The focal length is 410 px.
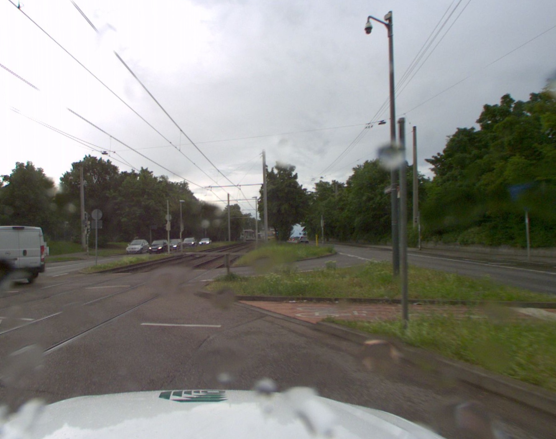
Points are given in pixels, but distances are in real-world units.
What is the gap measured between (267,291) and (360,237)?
63146mm

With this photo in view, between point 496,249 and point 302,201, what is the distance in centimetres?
2446

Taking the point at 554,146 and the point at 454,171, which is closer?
the point at 554,146

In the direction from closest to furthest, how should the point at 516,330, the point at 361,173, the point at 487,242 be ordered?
1. the point at 516,330
2. the point at 487,242
3. the point at 361,173

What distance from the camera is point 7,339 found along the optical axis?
572 centimetres

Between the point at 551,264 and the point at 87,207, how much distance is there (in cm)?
4838

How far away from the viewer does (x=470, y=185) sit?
31904 millimetres

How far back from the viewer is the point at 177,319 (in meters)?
7.47

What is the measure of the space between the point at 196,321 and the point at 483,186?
88.9 ft

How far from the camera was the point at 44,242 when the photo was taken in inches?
543

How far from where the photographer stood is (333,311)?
8.19 m

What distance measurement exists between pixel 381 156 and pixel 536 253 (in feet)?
103

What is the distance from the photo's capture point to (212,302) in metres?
9.29

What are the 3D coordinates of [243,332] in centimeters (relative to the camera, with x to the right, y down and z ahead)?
(-61, 179, 648)

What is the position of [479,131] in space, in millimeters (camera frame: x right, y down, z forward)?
(13978, -6219, 33951)

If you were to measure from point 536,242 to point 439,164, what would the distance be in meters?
12.1

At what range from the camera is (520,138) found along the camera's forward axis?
89.6 ft

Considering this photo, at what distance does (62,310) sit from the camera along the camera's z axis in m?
8.36

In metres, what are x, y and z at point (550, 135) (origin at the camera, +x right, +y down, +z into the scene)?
(14.96, -4.64, 27.68)

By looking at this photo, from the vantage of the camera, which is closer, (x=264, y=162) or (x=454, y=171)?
(x=454, y=171)

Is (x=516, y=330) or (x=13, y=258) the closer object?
(x=516, y=330)

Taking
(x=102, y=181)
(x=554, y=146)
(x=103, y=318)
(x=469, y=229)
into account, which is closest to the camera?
(x=103, y=318)

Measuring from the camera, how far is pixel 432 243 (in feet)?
136
